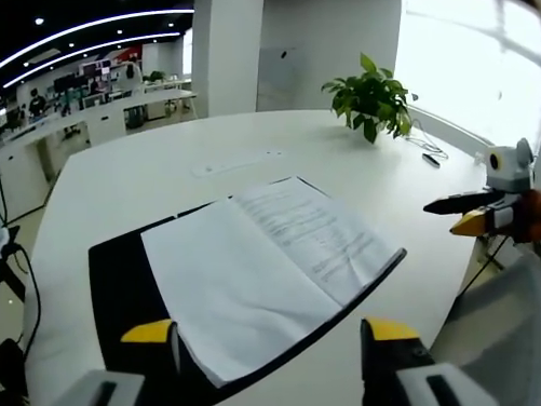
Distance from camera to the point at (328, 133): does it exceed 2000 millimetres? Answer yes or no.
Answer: No.
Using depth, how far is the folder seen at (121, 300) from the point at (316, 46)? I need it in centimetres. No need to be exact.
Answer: I get 326 centimetres.
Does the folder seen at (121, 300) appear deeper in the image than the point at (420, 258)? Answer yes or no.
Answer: No.
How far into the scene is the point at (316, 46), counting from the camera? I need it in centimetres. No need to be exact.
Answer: The point at (316, 46) sits about 248 centimetres away.
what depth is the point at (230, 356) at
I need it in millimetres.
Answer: Roughly 203 millimetres from the viewpoint.
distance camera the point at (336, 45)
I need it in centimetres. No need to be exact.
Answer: I'd say 228 centimetres.
